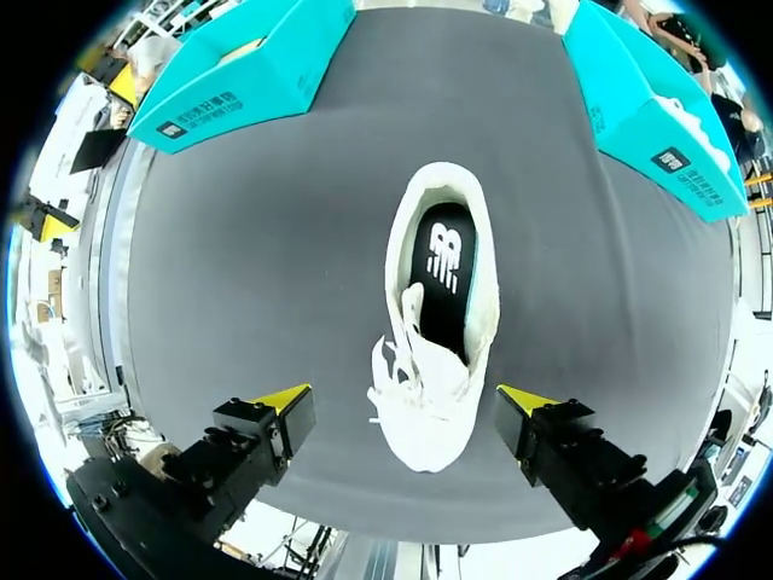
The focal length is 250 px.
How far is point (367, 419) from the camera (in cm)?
27.3
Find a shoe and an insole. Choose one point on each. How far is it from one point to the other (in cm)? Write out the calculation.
Shoe: at (441, 286), depth ≈ 22.2 cm
Insole: at (447, 238), depth ≈ 21.6 cm
Offset in the image plane ≈ 4.3 cm
Depth offset = 22.2 - 21.6 = 0.6 cm
Straight-line distance = √(offset in the image plane² + depth offset²) = √(4.3² + 0.6²) = 4.3 cm
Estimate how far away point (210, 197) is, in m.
0.281
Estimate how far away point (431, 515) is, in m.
0.274
